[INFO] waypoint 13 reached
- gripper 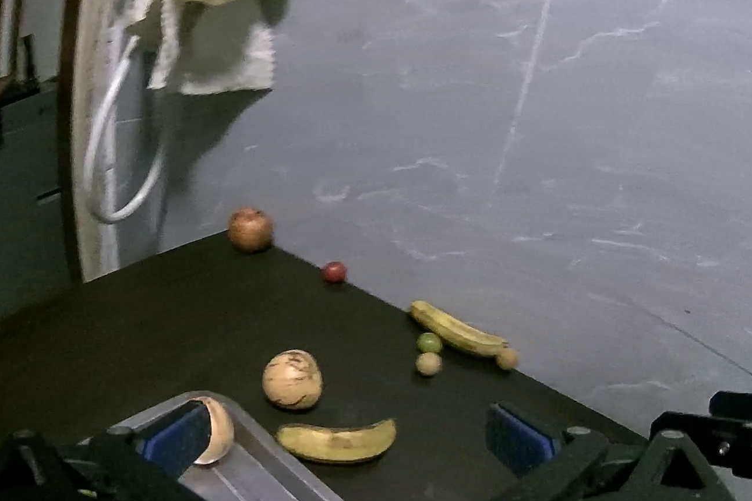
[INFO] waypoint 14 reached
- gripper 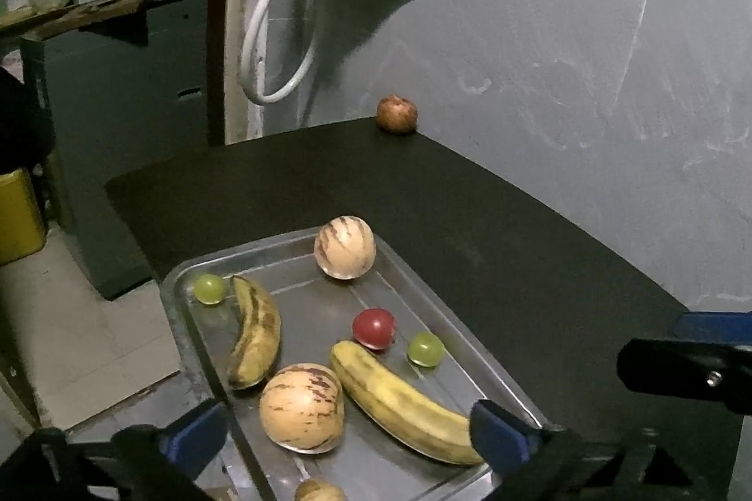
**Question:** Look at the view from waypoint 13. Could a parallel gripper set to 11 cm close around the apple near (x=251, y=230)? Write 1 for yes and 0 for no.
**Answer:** 1

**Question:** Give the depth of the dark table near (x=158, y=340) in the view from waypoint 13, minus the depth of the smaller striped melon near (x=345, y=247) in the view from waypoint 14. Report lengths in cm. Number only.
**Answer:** 7.8

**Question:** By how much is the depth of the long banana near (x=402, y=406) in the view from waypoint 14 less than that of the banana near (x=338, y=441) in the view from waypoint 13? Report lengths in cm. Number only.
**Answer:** 7.9

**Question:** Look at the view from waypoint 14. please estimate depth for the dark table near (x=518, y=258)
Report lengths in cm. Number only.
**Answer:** 44.4

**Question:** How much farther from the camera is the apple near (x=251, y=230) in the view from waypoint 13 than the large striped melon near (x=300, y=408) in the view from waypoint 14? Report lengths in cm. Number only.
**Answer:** 36.2

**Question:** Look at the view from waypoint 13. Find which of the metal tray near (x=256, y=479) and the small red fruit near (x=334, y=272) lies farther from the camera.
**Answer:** small red fruit

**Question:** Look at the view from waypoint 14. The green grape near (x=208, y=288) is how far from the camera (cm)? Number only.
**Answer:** 32.8

